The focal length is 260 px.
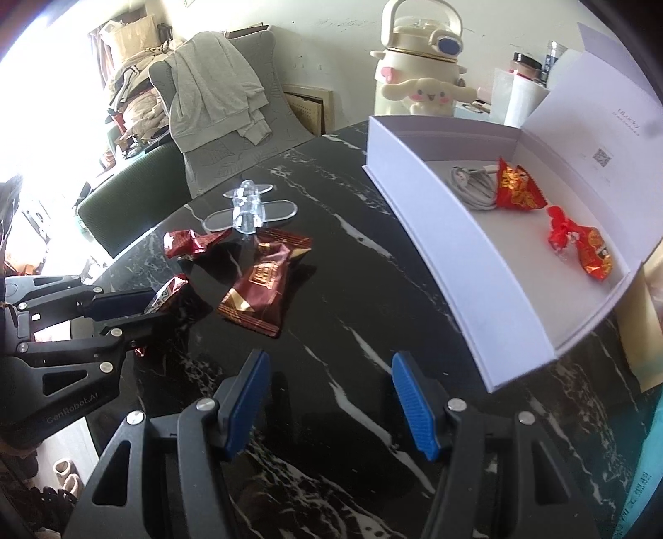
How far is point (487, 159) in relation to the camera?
24.4cm

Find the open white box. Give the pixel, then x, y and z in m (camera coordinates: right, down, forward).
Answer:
[448,249], at (0.071, -0.023, 0.141)

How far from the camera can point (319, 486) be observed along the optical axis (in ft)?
0.329

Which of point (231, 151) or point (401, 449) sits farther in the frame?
point (231, 151)

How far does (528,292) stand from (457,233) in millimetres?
89

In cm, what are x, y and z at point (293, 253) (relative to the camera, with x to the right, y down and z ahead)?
(-2.3, -2.1, 15.9)

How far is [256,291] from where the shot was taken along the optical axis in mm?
153

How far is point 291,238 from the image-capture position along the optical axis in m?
0.164

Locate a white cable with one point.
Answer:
(473, 187)

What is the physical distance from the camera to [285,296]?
16.1 cm

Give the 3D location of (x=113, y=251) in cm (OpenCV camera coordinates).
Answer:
(-83.7, -13.7, 71.1)

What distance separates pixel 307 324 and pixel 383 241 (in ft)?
0.270

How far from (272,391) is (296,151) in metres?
0.253

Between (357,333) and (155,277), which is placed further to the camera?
(155,277)

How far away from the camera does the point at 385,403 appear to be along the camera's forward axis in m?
0.124

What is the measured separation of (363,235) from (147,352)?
0.180m

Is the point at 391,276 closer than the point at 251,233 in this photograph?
Yes

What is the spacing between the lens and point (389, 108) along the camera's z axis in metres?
0.226

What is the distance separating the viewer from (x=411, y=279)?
16.3cm
